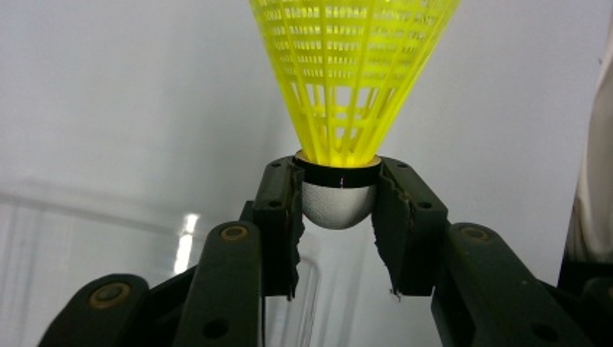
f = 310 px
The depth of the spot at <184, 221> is 25 cm.
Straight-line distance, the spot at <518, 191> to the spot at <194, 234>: 26 cm.
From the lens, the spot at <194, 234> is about 25 cm away.
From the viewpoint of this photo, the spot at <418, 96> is 24 cm away.
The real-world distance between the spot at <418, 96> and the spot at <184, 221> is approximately 21 cm.
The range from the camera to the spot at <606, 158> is 25 cm.
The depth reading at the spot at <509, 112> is 24 cm.
